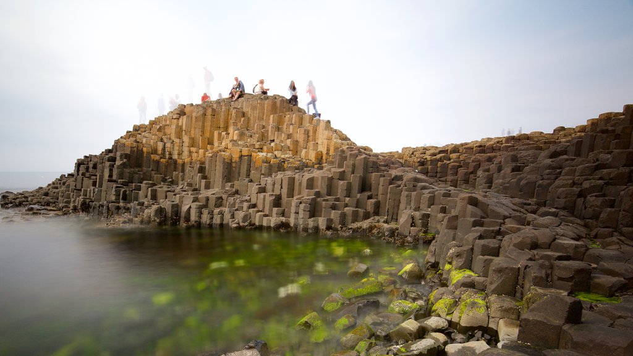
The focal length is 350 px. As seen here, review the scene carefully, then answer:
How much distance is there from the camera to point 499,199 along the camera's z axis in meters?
11.1

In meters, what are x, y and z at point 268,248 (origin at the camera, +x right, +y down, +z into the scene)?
(-1.74, 2.57, 12.62)

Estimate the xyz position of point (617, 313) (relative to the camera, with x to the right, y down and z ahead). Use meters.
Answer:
(3.84, 1.73, 4.43)

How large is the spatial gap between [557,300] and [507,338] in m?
0.94

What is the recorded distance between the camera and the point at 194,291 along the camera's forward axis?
829 cm

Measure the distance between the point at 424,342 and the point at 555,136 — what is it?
1792cm

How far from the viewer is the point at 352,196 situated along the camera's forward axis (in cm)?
1566

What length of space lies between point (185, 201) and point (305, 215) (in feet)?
22.0

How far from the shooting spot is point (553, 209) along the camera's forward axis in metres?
10.5

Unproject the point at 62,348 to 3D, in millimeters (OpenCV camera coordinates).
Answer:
(-4260, 2863, 5820)

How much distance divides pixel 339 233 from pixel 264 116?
43.5 ft

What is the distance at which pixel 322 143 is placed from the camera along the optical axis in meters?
20.9

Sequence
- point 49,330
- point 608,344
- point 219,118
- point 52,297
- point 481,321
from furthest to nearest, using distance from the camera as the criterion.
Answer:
point 219,118 > point 52,297 > point 49,330 > point 481,321 > point 608,344

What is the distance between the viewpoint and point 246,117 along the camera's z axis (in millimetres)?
25531

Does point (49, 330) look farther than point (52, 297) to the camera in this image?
No

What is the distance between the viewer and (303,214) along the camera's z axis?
15281 mm

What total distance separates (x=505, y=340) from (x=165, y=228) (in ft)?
50.8

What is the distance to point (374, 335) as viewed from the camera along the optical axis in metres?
5.61

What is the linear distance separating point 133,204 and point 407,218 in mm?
14270

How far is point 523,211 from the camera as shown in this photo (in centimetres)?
1011

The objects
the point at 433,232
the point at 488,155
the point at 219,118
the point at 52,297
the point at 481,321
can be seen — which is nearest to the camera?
the point at 481,321

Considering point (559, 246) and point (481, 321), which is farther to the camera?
point (559, 246)

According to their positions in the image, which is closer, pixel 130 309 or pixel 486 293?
pixel 486 293
